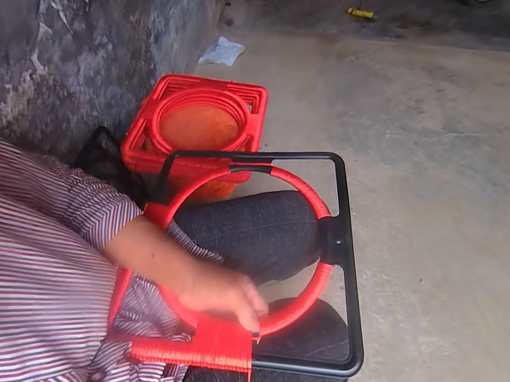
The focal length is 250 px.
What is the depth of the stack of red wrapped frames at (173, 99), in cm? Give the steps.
Endpoints: (121, 143), (260, 142)
Real size ~ 39.2 cm
Apparent size = sqrt((260 - 121)**2 + (143 - 142)**2) = 139 px
Distance from the camera = focal length * real size / apparent size = 250 * 39.2 / 139 = 70.5 cm
